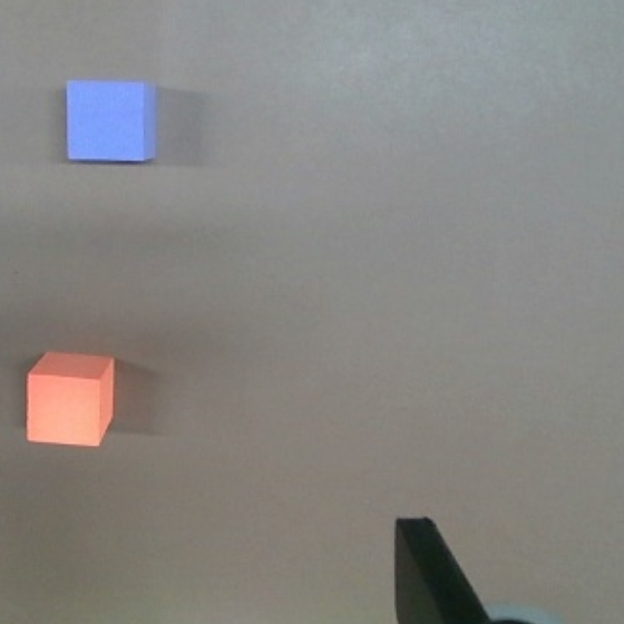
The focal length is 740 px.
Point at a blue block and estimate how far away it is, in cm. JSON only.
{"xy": [113, 115], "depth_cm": 56.6}
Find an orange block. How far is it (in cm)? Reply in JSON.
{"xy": [71, 385], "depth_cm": 61.6}
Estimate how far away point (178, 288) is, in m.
0.65
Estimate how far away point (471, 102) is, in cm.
60.1
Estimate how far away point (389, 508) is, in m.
0.68
